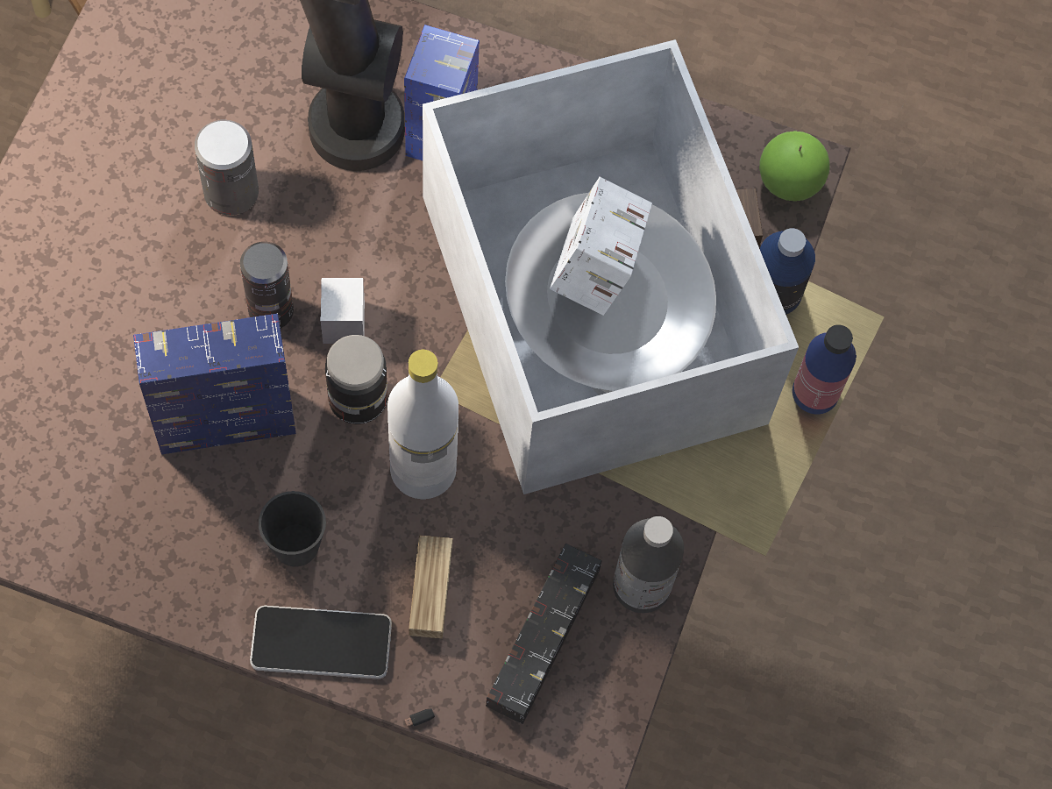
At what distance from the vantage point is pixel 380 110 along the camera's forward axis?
256.7 centimetres

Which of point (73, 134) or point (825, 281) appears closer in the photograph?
point (73, 134)

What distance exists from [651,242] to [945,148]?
131.3 cm

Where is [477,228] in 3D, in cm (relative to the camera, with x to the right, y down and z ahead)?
(-5.8, -20.0, 259.2)

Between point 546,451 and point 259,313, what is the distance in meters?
0.387

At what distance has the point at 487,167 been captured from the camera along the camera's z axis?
2.573 meters

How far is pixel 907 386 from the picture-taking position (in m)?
3.467

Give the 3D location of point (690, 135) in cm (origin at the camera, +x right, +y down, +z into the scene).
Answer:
(18.8, -29.7, 246.9)

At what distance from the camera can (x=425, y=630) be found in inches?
93.45

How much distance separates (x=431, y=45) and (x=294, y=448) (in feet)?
1.606

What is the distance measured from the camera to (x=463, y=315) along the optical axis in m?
2.547

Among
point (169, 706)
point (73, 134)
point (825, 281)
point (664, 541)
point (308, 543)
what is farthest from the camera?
point (825, 281)

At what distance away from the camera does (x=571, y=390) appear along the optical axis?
8.252 feet

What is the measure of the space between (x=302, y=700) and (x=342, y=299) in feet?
3.094

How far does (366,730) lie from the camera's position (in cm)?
321.1

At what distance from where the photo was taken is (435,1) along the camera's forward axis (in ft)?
12.172

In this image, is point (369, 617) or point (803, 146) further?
point (803, 146)
